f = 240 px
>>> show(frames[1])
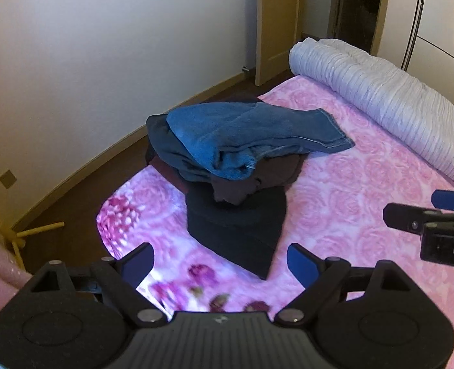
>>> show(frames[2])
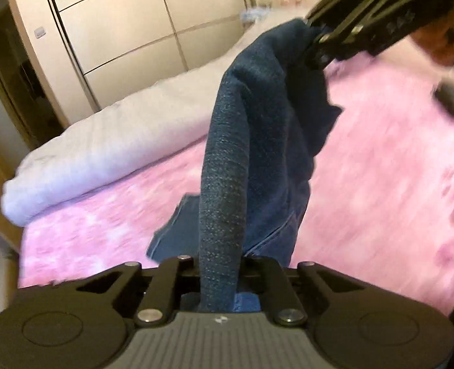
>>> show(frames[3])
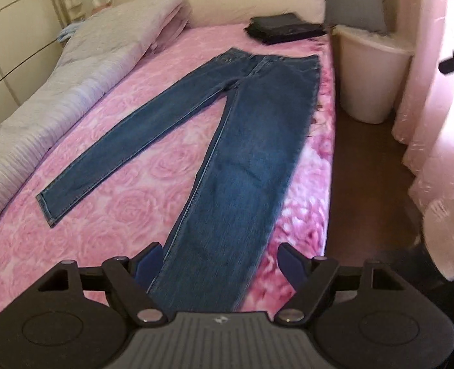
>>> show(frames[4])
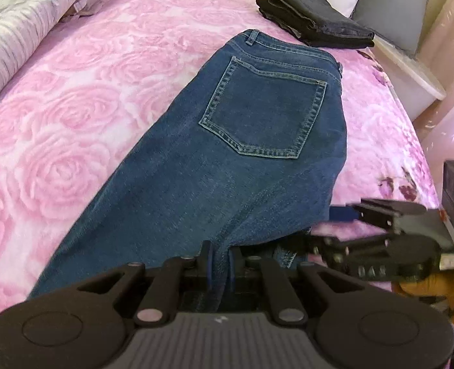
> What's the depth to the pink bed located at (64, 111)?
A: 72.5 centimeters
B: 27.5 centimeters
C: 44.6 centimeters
B: 27.5 centimeters
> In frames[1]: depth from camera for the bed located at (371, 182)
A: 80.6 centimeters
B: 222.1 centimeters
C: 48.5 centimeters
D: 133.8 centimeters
C: 48.5 centimeters
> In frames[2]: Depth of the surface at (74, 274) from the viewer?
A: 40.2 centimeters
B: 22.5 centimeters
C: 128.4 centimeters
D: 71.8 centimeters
A: 40.2 centimeters
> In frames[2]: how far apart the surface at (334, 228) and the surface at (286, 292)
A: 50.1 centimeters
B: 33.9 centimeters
B: 33.9 centimeters
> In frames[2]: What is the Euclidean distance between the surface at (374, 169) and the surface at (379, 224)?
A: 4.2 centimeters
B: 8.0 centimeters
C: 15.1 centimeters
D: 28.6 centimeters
C: 15.1 centimeters
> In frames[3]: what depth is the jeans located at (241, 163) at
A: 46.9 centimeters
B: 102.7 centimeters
A: 46.9 centimeters
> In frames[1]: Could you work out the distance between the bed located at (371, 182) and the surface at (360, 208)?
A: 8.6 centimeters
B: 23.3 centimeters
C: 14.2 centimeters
A: 8.6 centimeters
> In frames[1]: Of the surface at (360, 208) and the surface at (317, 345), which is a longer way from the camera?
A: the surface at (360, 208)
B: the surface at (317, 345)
A: the surface at (360, 208)
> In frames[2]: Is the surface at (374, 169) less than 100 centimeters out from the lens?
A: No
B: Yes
B: Yes
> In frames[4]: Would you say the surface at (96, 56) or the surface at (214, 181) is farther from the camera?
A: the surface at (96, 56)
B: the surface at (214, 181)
A: the surface at (96, 56)
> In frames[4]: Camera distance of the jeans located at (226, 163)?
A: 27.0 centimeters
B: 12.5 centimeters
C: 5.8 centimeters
A: 27.0 centimeters
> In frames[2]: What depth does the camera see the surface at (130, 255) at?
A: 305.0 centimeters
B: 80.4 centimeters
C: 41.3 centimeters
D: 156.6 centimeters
C: 41.3 centimeters
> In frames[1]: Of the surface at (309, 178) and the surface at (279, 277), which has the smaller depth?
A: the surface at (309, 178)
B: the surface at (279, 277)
B: the surface at (279, 277)
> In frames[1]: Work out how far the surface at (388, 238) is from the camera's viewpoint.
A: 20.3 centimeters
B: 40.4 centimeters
B: 40.4 centimeters
